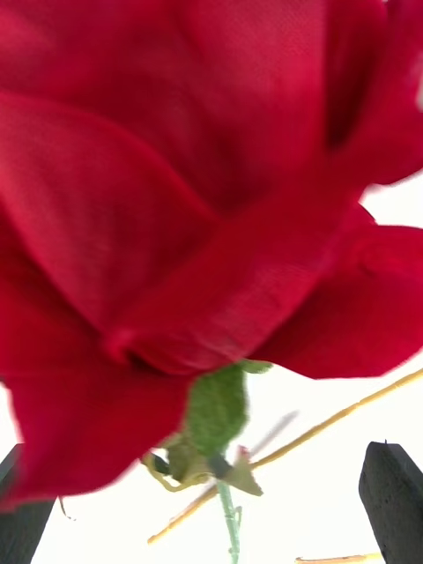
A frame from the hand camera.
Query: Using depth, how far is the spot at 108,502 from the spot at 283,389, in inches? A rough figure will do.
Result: 4
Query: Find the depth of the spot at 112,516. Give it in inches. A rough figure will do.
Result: 6
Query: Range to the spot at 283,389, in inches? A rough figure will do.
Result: 5
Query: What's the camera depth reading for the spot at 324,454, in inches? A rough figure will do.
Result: 6
